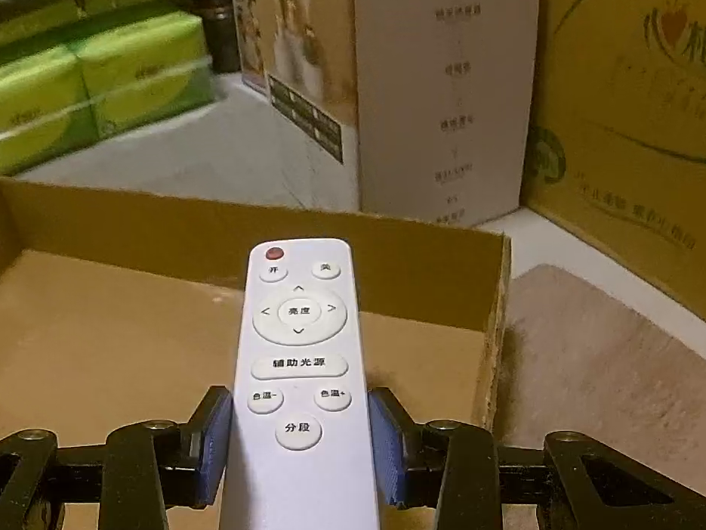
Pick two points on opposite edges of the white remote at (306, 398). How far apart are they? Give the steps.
Actual size ≈ 3.0 cm
Edges: (234, 398), (365, 398)
Size in pixels = 365 − 234 = 131 px
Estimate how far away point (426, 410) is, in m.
0.26
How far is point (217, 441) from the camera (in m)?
0.11
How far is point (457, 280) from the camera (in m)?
0.28
